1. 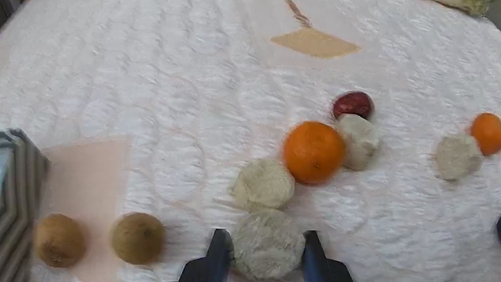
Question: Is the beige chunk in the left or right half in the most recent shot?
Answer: right

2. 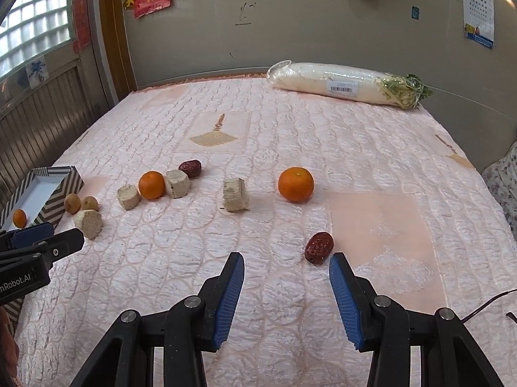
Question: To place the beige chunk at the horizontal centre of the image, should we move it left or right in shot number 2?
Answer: right

